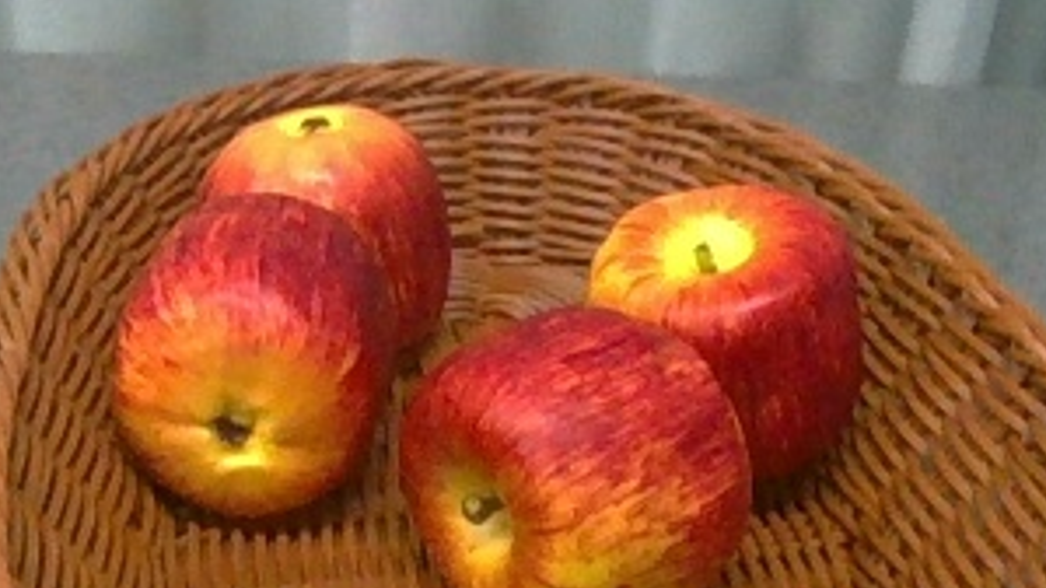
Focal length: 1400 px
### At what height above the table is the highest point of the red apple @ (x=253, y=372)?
0.079 m

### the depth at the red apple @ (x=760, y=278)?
0.312 m

